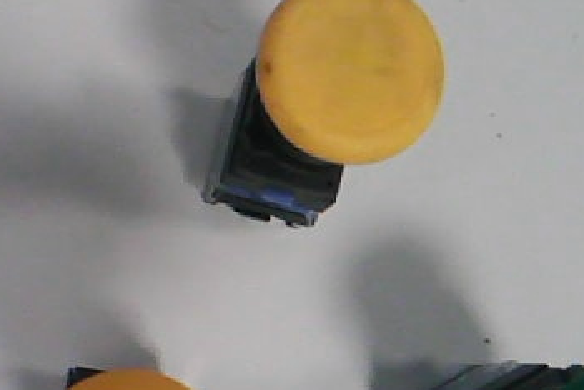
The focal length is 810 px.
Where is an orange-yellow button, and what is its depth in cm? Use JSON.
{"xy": [350, 64], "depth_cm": 16.9}
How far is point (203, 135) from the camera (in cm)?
24.2
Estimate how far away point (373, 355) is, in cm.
24.2
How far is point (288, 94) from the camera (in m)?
0.168
